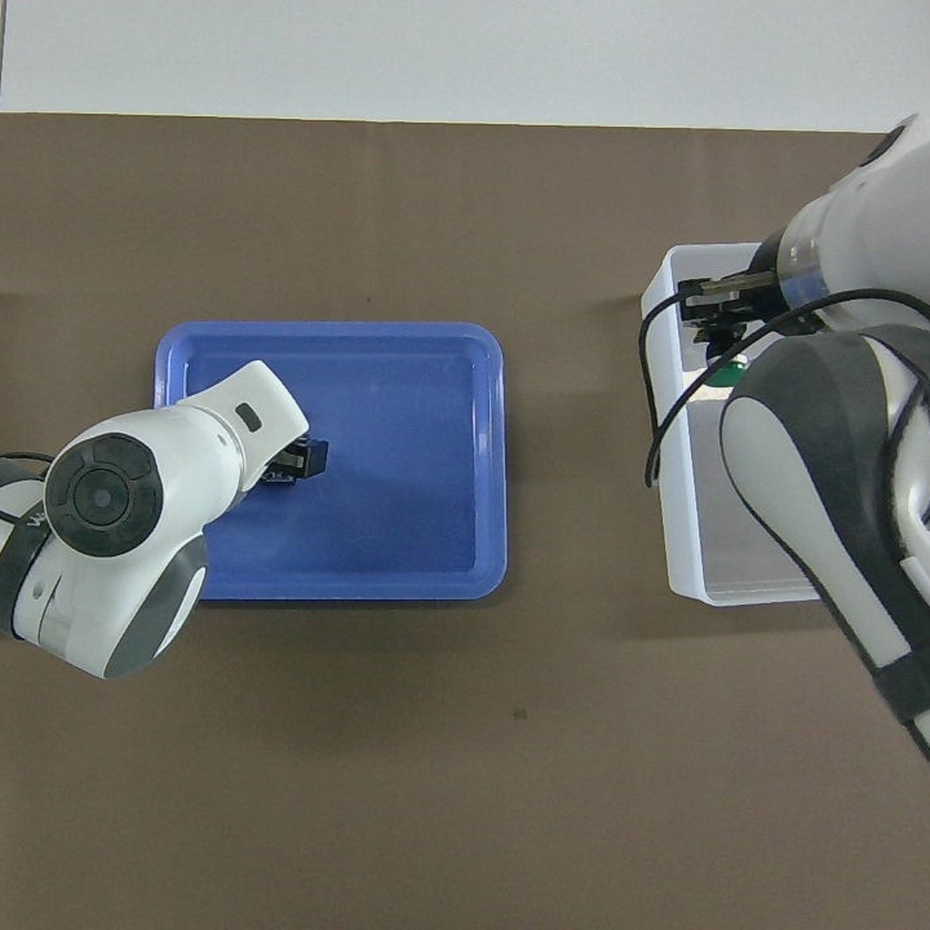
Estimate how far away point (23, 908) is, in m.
0.819
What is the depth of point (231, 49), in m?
0.940
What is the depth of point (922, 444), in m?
0.380
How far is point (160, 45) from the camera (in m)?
0.941
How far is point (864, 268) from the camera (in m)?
0.450
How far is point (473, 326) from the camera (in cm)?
88.5
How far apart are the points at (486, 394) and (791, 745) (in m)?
0.447
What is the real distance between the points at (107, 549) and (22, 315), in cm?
47.3
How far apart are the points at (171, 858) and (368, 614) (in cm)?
29.0
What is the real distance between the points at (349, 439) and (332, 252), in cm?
19.7
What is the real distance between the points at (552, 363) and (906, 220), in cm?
48.8
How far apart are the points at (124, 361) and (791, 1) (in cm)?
81.5
